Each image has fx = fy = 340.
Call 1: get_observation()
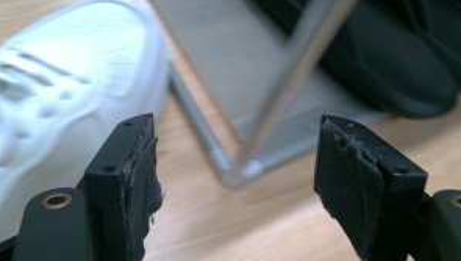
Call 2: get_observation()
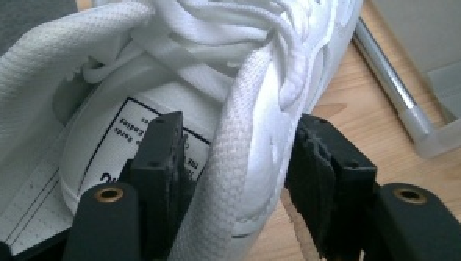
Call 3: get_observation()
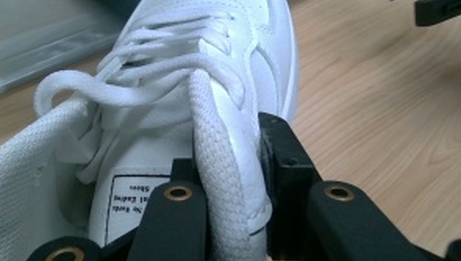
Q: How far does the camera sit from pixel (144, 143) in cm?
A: ~11.7 cm
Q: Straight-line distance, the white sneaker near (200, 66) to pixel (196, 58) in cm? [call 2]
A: ~0.3 cm
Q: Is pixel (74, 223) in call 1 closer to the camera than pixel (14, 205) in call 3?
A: Yes
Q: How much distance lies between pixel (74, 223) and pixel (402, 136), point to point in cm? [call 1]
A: ~29.4 cm
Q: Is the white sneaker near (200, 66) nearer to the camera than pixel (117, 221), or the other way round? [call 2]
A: Pixel (117, 221)
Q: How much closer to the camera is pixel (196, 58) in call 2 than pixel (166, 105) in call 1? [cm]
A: 13.9 cm
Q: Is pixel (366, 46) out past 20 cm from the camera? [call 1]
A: Yes
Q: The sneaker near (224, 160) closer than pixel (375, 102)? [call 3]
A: Yes
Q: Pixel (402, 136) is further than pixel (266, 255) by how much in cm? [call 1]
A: ~8.4 cm
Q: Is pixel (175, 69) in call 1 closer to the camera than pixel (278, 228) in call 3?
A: No
